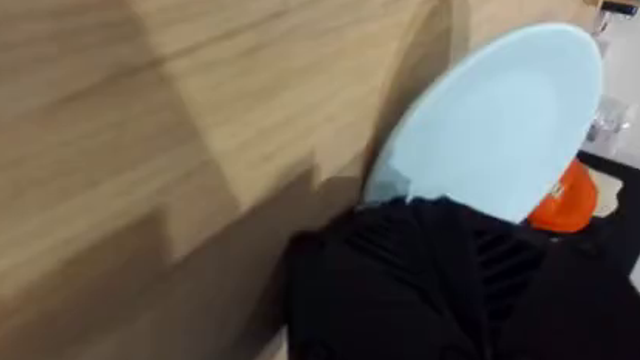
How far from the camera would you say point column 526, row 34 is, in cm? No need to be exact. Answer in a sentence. Point column 526, row 34 lies at roughly 19 cm from the camera.
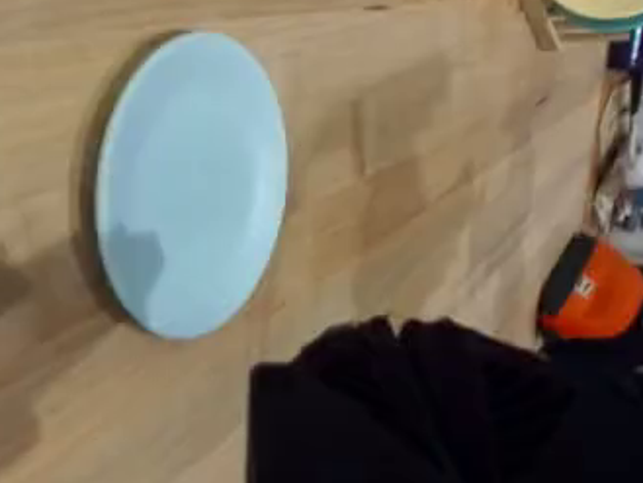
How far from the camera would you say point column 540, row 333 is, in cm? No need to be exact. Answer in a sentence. Point column 540, row 333 lies at roughly 96 cm from the camera.
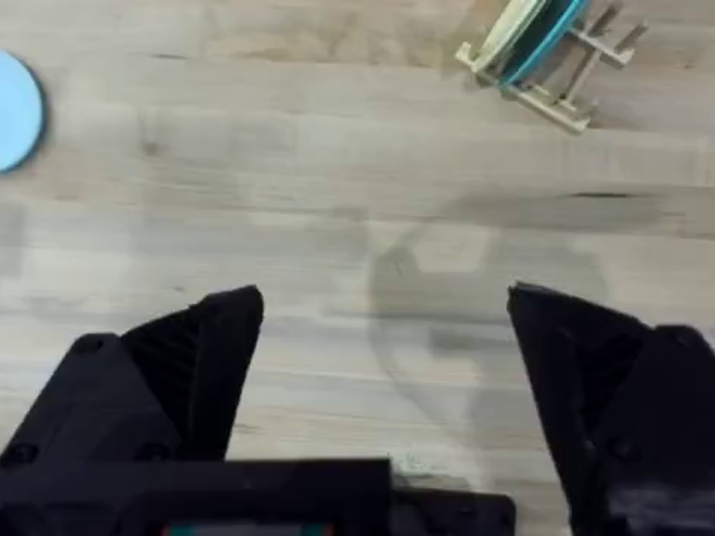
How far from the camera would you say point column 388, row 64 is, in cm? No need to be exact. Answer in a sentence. Point column 388, row 64 lies at roughly 48 cm from the camera.
